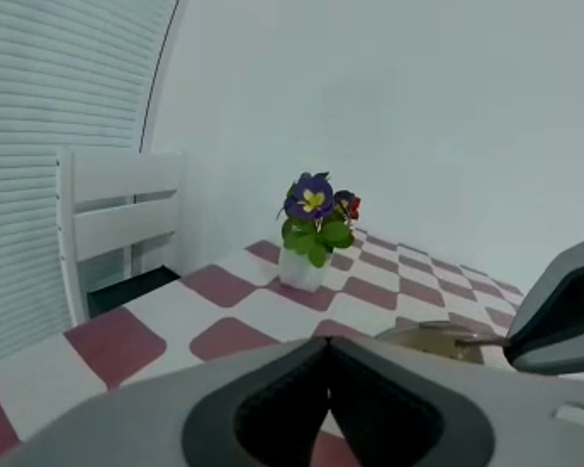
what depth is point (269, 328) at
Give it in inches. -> The depth is 10.3 in.
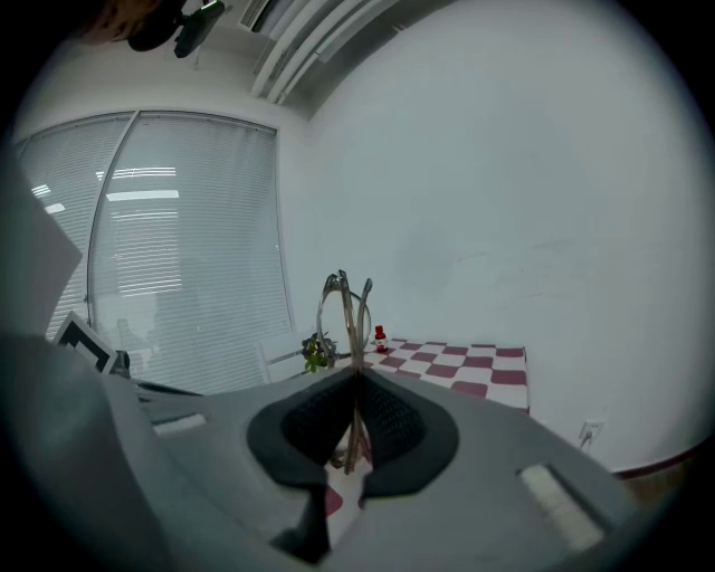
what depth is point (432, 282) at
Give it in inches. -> The depth is 24.2 in.
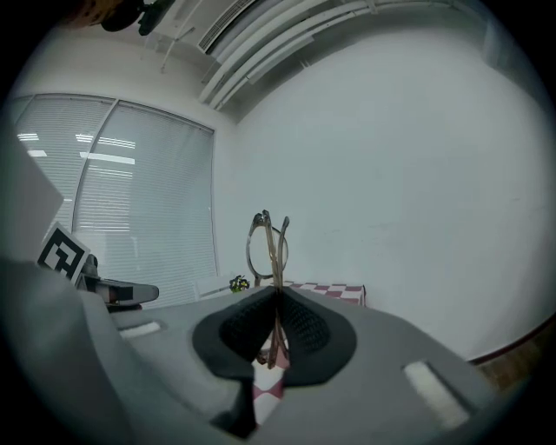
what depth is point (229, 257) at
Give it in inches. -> The depth is 44.2 in.
